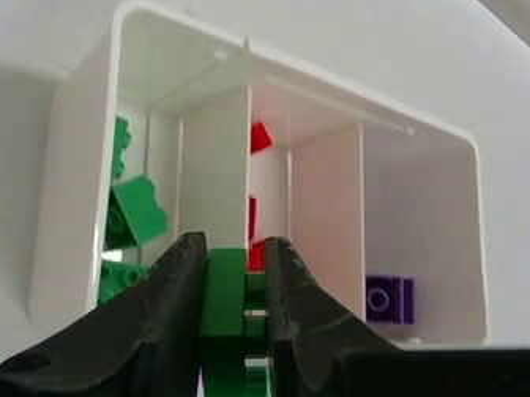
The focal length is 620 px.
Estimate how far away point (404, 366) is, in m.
0.034
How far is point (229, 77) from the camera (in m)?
0.312
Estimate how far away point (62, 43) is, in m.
0.326
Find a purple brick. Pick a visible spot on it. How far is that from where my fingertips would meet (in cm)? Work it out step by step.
Where the fingertips would meet: at (244, 249), depth ≈ 14.9 cm
Purple brick: at (388, 292), depth ≈ 39.4 cm
Ahead = object depth - fingertip depth = 39.4 - 14.9 = 24.5 cm
Right of the fingertips ≈ 8.3 cm
Down from the fingertips ≈ 5.4 cm
Distance = √(ahead² + right² + down²) = √(24.5² + 8.3² + 5.4²) = 26.4 cm
